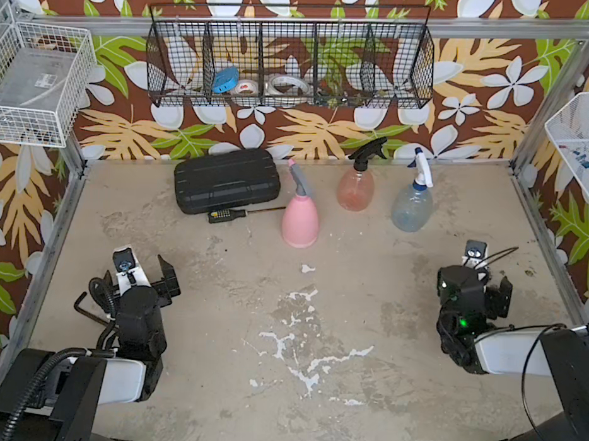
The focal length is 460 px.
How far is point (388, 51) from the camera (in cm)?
99.0
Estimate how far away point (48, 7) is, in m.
0.938
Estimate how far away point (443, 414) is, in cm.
83.8
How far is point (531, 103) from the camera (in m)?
1.130
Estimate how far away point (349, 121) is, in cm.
117.3
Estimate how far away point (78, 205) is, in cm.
114.3
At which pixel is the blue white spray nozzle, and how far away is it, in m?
(422, 165), 0.989 m
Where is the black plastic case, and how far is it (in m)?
(222, 180), 1.118 m
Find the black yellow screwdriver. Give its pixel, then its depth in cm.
(214, 215), 109.2 cm
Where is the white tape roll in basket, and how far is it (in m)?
(283, 84), 1.002 m
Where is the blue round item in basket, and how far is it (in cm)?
(224, 80), 96.8 cm
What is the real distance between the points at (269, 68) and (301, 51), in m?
0.080
